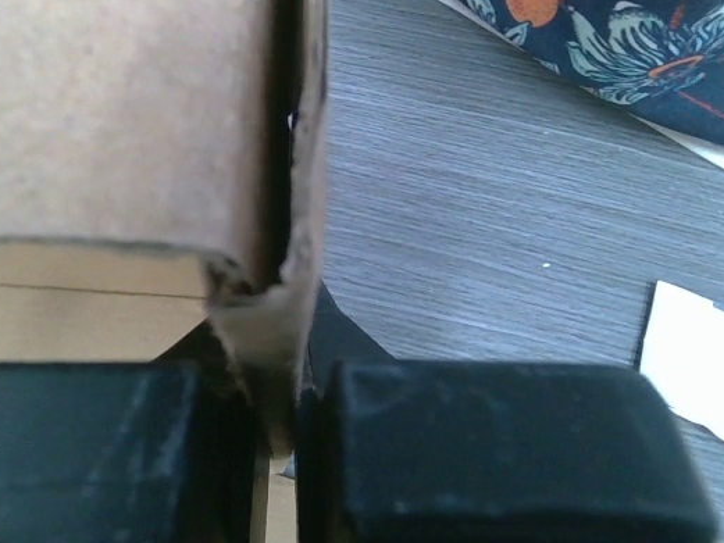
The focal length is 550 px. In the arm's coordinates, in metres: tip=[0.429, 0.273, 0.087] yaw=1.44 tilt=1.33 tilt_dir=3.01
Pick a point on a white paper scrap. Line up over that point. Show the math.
White paper scrap: pixel (687, 361)
Spot straight below the gripper: (282, 274)
Offset right in the picture ≈ 0.154 m
Offset up in the picture ≈ -0.010 m
Picture right, in the arm's axes = (cos(yaw), sin(yaw)) = (cos(1.44), sin(1.44)) = (0.130, 0.991)
Picture up, in the arm's axes = (-sin(yaw), cos(yaw)) = (-0.991, 0.130)
Move = offset right × picture right + offset up × picture up = 0.154 × (0.130, 0.991) + (-0.010) × (-0.991, 0.130) = (0.030, 0.151) m
New position = tip + move = (0.429, 0.273) + (0.030, 0.151) = (0.459, 0.424) m
Length of the move = √(0.030² + 0.151²) = 0.154 m
Lined up to begin with (within 0.02 m)? 0.154 ≥ 0.02, so no
